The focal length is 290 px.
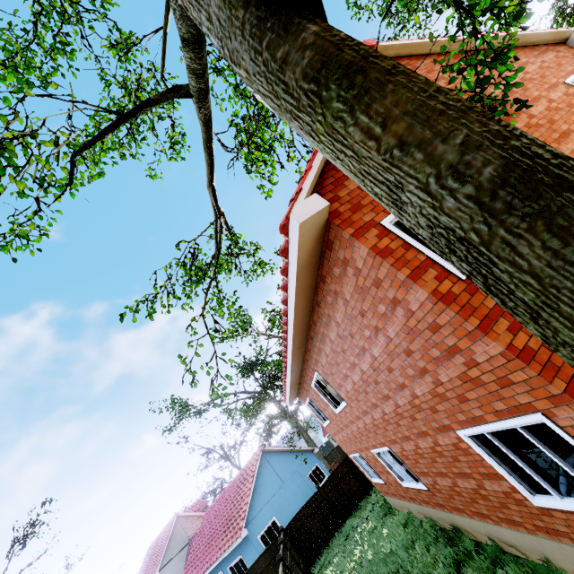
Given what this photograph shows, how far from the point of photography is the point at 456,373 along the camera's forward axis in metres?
4.21

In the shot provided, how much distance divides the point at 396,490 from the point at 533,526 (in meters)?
6.60

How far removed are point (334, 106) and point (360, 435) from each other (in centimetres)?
1096

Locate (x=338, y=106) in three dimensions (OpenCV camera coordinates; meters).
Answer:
(0.25, -0.87, 1.38)

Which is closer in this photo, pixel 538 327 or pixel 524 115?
pixel 538 327

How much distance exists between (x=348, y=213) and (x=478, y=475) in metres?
5.49

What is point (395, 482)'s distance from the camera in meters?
10.2

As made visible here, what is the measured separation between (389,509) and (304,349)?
9.82 m

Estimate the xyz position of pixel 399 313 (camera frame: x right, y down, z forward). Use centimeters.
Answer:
(173, 41, 441)

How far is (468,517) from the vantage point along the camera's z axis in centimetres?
693

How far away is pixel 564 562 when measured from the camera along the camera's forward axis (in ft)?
16.1

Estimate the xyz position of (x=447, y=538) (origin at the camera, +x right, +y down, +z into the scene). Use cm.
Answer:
(471, 740, 845)

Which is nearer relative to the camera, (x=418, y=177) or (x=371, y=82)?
(x=418, y=177)

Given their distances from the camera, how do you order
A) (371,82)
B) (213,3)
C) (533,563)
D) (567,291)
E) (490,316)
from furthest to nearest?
1. (533,563)
2. (490,316)
3. (213,3)
4. (371,82)
5. (567,291)

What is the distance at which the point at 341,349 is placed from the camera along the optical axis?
275 inches

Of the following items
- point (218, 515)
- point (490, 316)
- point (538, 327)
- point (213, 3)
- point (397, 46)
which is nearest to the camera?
point (538, 327)

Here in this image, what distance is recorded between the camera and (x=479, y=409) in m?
4.27

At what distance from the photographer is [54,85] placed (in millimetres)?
4516

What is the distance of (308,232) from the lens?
14.1ft

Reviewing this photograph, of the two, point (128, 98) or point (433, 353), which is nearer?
point (433, 353)

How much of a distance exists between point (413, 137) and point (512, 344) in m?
3.25

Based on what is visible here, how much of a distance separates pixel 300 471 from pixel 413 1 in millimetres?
31817

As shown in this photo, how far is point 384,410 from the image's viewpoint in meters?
7.12
